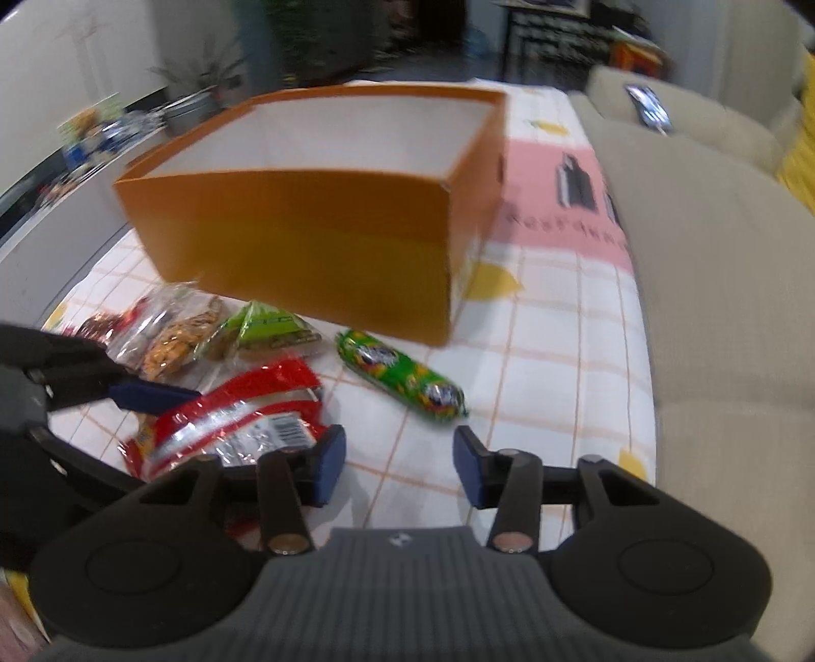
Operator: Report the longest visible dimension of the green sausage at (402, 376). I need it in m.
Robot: 0.088 m
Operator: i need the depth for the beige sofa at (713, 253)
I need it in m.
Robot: 0.303 m
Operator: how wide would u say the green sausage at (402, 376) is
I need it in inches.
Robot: 0.9 in
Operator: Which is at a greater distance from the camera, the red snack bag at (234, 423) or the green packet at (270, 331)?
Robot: The green packet
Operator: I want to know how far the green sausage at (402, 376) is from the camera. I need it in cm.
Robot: 20.3 cm
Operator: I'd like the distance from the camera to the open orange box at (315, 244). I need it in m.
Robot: 0.208 m
